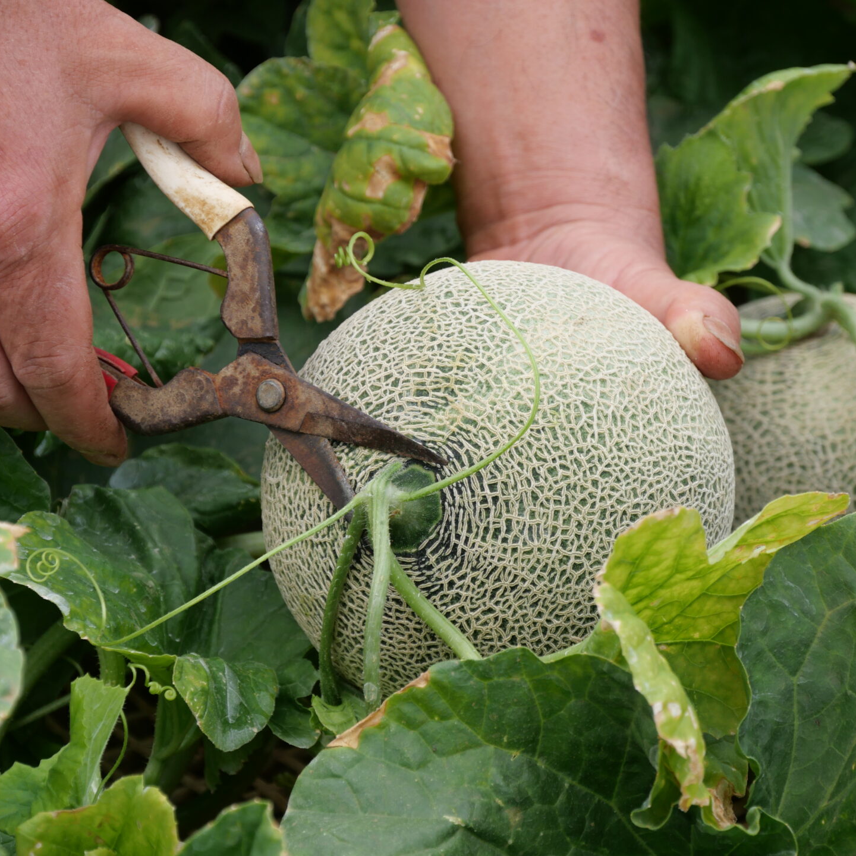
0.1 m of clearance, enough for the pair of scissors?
Yes
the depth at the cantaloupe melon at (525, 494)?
Approx. 0.448 m
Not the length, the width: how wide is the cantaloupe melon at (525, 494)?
Approx. 0.135 m
